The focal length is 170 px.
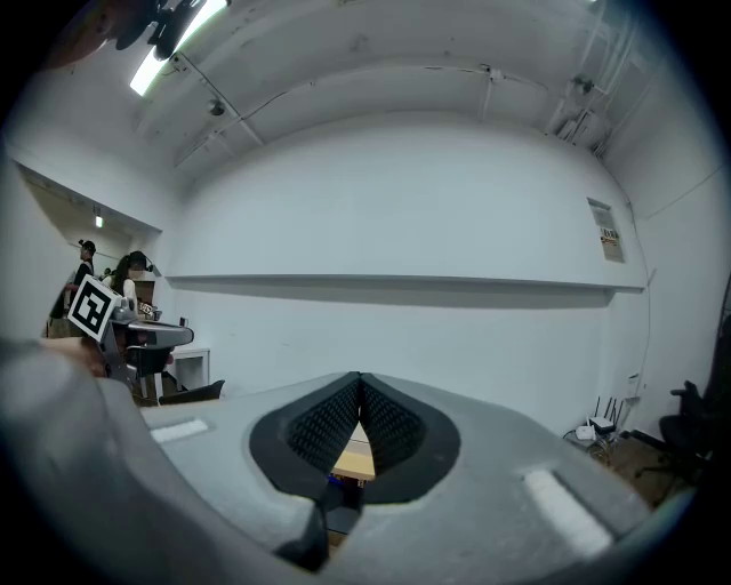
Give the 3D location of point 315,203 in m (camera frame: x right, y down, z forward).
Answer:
(-0.361, -0.637, 1.179)

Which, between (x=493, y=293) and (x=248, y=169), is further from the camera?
(x=248, y=169)

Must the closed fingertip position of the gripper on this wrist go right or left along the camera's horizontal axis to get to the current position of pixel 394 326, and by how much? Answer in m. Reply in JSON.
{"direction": "right", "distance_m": 0.200}

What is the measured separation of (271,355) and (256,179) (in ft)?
5.599

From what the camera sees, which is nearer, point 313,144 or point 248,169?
point 313,144

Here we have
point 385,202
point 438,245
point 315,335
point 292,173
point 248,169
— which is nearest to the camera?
point 438,245

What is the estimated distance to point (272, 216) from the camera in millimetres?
1258

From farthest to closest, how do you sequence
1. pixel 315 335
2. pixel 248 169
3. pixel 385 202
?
1. pixel 248 169
2. pixel 315 335
3. pixel 385 202

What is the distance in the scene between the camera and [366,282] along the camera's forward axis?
1.171 meters

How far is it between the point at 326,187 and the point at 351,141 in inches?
22.44

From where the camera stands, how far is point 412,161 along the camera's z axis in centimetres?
108.3

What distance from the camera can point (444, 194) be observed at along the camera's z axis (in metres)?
0.990

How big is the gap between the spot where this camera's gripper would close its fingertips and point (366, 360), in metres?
1.055

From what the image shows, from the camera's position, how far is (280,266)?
1147 mm

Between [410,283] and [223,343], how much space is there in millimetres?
1789

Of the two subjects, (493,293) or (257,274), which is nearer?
(493,293)

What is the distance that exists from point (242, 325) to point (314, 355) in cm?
77.5

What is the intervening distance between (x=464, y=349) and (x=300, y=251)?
49.08 inches

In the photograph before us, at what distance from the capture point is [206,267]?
1.368 m

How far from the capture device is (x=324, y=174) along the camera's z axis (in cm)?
122.4

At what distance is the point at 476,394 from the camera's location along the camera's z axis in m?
0.889

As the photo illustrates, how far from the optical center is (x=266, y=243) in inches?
47.82

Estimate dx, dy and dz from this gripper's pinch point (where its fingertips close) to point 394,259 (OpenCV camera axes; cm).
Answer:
(18.2, -22.7, 87.9)

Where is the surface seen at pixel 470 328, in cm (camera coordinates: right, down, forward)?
(66.7, 24.5, 98.0)

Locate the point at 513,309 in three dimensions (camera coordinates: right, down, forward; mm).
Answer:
(987, 128, 934)

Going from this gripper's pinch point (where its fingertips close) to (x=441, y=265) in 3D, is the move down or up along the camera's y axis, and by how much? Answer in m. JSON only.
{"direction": "up", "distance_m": 0.190}

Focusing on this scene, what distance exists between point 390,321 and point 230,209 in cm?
191.0
